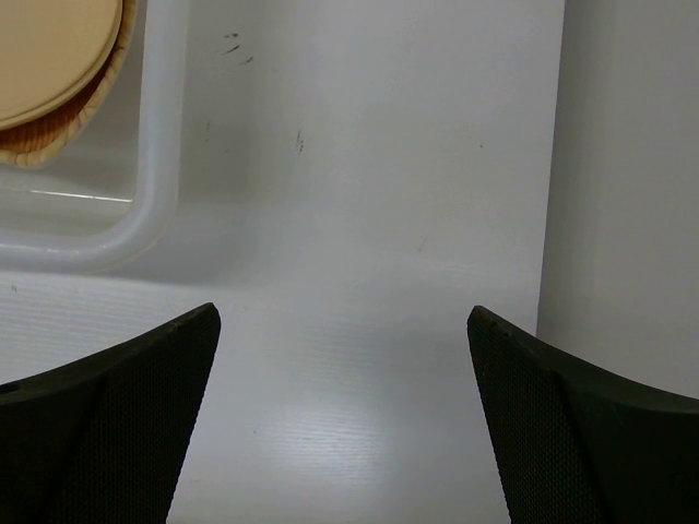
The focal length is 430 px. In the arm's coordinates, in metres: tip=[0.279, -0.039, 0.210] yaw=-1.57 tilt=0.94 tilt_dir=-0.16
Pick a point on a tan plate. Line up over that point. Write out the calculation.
Tan plate: pixel (30, 144)
Where the gripper would land: (299, 294)
Error right in the image: about -0.170 m
Error up in the image: about 0.093 m
Image right, in the arm's axes = (cos(yaw), sin(yaw)) = (cos(-1.57), sin(-1.57)) = (0.001, -1.000)
Image up, in the arm's axes = (-sin(yaw), cos(yaw)) = (1.000, 0.001)
Move = error right * image right + error up * image up = -0.170 * (0.001, -1.000) + 0.093 * (1.000, 0.001) = (0.093, 0.170) m
Target = tip + move = (0.279, -0.039) + (0.093, 0.170) = (0.372, 0.131) m
Length of the move = sqrt(0.093^2 + 0.170^2) = 0.194 m
Lined up before moving (within 0.02 m)? 0.194 >= 0.02, so no
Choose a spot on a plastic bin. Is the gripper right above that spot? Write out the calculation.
Plastic bin: pixel (85, 213)
Where the gripper would land: (299, 294)
Error right in the image: about -0.156 m
Error up in the image: about 0.059 m
Image right, in the arm's axes = (cos(yaw), sin(yaw)) = (cos(-1.57), sin(-1.57)) = (0.001, -1.000)
Image up, in the arm's axes = (-sin(yaw), cos(yaw)) = (1.000, 0.001)
Move = error right * image right + error up * image up = -0.156 * (0.001, -1.000) + 0.059 * (1.000, 0.001) = (0.059, 0.156) m
Target = tip + move = (0.279, -0.039) + (0.059, 0.156) = (0.338, 0.117) m
Length of the move = sqrt(0.059^2 + 0.156^2) = 0.167 m
Lined up (within 0.02 m)? 0.167 >= 0.02, so no
